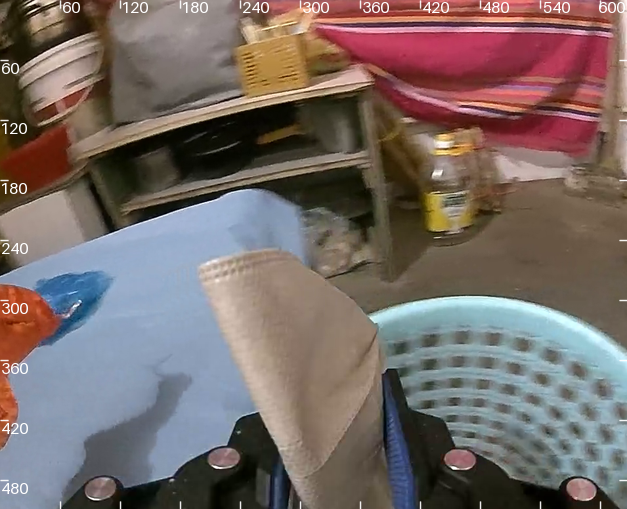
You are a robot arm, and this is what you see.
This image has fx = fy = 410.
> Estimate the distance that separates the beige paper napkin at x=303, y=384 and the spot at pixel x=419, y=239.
roughly 124.7 centimeters
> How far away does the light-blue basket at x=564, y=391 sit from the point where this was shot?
roughly 24.4 centimeters
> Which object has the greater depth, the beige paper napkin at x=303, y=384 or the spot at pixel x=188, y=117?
the spot at pixel x=188, y=117
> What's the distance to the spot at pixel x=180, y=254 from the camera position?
roughly 45.3 centimeters
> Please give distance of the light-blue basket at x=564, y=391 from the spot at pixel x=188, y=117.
roughly 92.0 centimeters
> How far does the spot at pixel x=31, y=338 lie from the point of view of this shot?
roughly 20.8 centimeters
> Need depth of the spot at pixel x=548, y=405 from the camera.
roughly 25.9 centimeters
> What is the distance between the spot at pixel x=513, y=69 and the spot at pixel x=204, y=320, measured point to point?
roughly 131.7 centimeters
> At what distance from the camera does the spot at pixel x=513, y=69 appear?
roughly 115.8 centimeters
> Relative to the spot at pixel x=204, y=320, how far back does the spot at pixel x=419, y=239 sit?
roughly 92.9 centimeters
